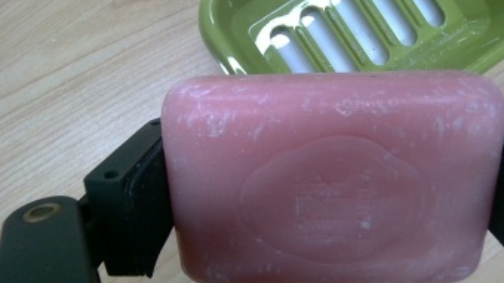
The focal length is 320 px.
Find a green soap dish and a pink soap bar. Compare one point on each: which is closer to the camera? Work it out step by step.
Green soap dish: pixel (309, 9), depth ~ 14.9 cm
Pink soap bar: pixel (334, 166), depth ~ 7.1 cm
Comparison: 7.1 < 14.9
Closer: pink soap bar
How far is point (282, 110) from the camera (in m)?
0.07
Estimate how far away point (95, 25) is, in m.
0.16
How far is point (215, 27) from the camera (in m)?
0.12
